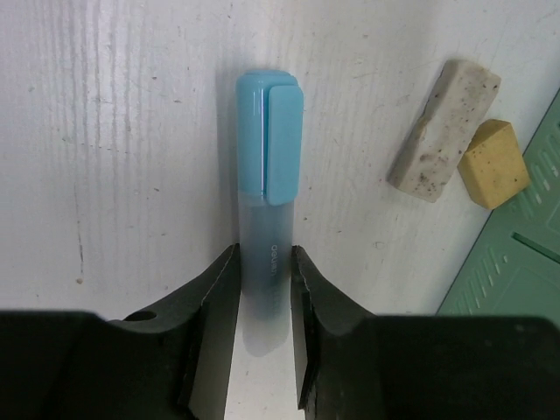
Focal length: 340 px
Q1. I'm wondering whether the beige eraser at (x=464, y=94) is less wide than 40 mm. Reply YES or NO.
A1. YES

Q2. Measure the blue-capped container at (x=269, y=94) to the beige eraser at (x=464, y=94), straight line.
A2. About 77 mm, straight-line.

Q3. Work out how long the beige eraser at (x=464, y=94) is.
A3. About 53 mm, I think.

